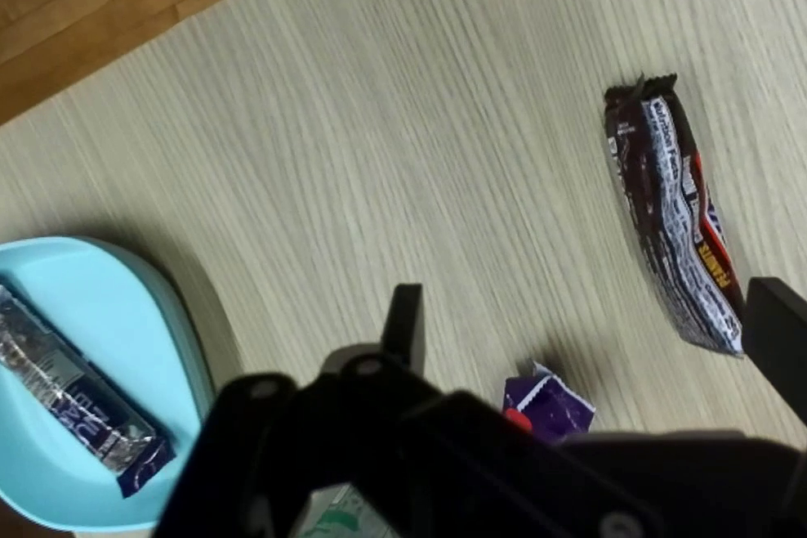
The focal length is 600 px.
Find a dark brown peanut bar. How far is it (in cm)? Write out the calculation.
Pixel: (672, 220)
Edges: (632, 84), (712, 351)
Size in the image = √((712 - 632)² + (351 - 84)²) = 279 px
Actual size ≈ 11.8 cm
Depth = focal length × actual size / size in the image = 600 × 11.8 / 279 = 25.4 cm
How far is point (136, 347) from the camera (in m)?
0.366
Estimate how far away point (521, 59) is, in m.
0.278
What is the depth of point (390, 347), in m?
0.125
